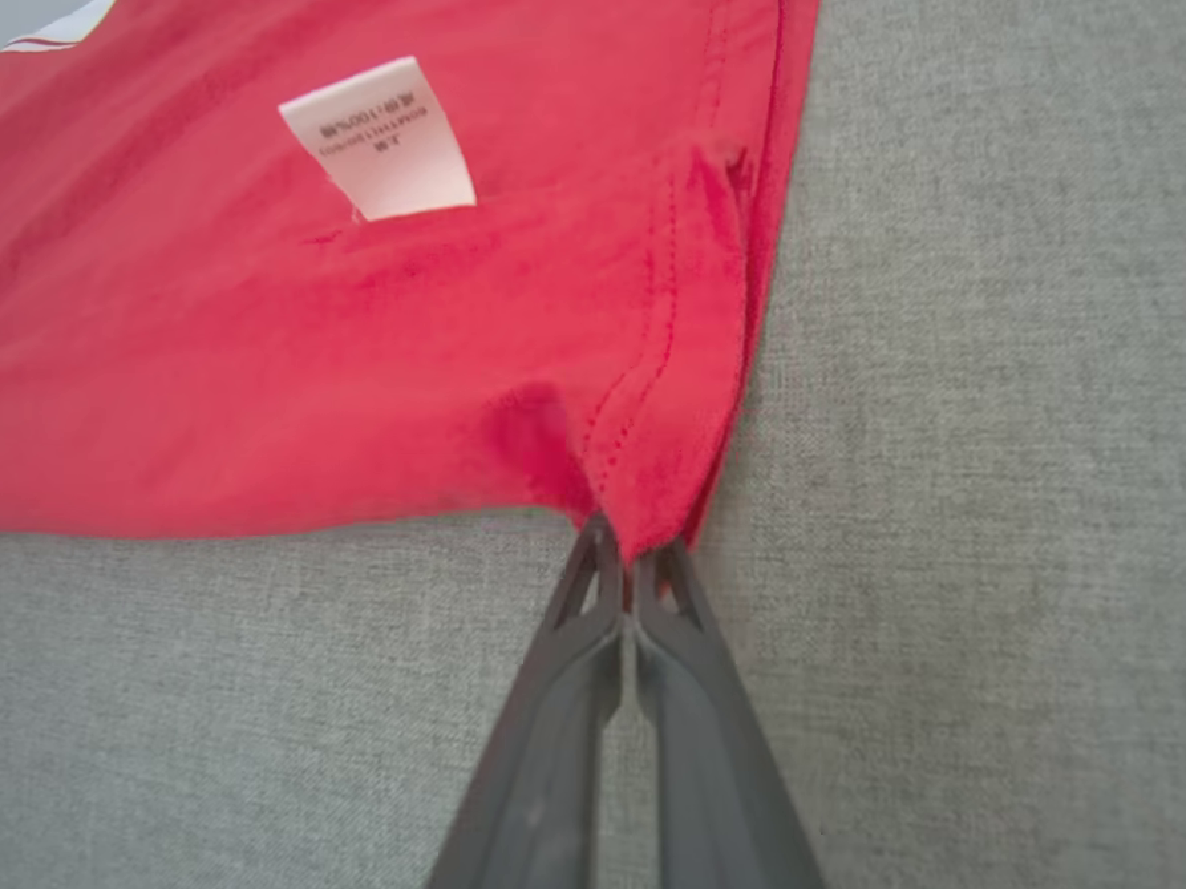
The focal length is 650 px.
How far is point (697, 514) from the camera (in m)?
0.11
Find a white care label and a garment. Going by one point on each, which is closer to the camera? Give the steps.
White care label: at (381, 137), depth ≈ 12.7 cm
Garment: at (267, 344), depth ≈ 14.9 cm
Depths: 12.7 < 14.9
Closer to the camera: white care label
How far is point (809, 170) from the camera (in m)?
0.13
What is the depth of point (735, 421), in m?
0.11
